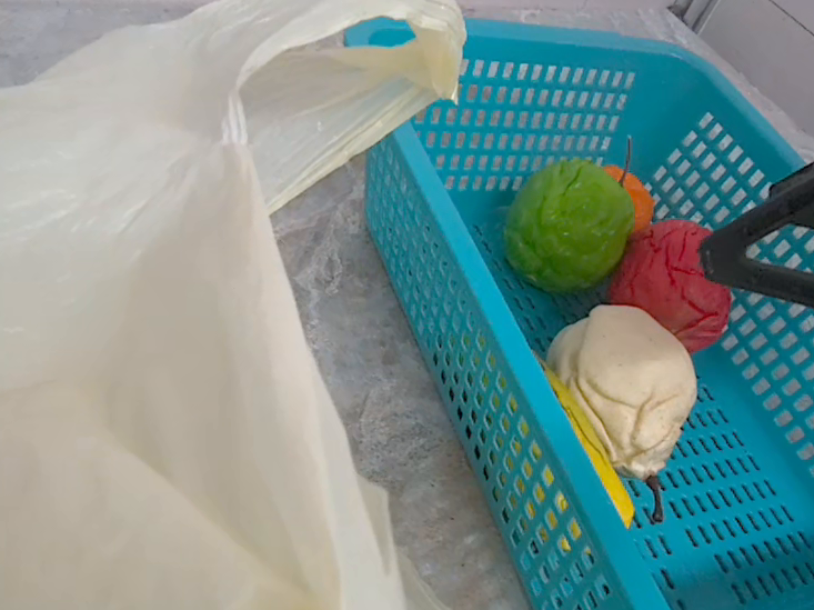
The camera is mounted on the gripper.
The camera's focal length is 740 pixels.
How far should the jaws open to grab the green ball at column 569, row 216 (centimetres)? About 7.8 cm
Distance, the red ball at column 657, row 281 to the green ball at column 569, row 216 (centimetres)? About 6.8 cm
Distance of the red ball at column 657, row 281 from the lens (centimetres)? About 46.4 cm
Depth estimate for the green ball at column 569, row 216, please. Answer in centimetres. About 48.2 cm
